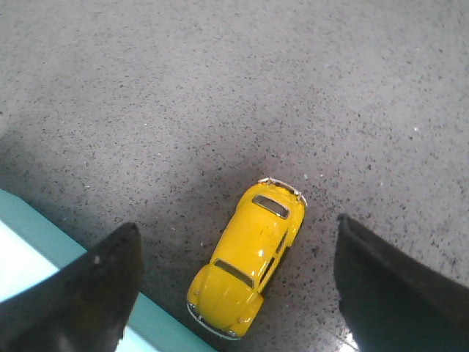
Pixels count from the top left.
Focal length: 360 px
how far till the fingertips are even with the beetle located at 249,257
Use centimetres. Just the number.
9.5

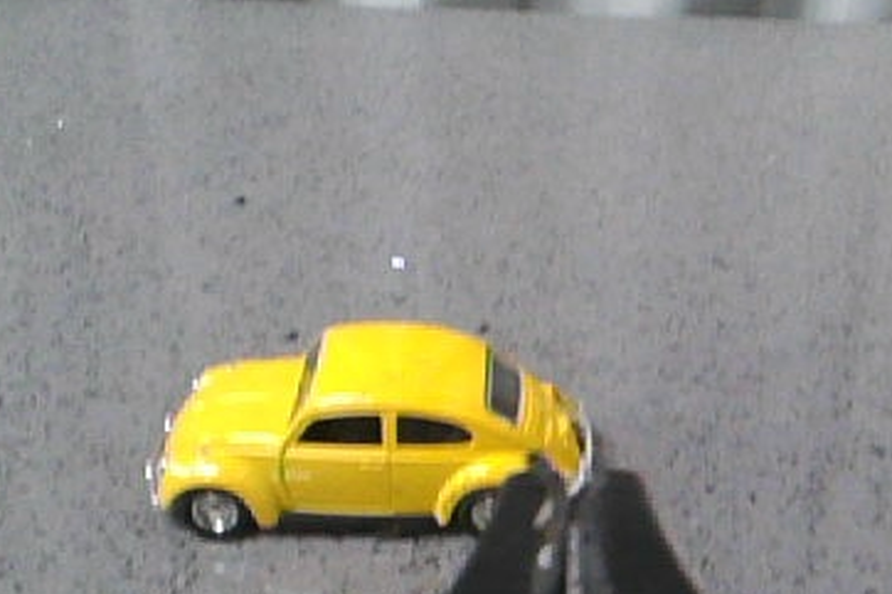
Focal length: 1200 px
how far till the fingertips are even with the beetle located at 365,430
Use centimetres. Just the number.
15.9

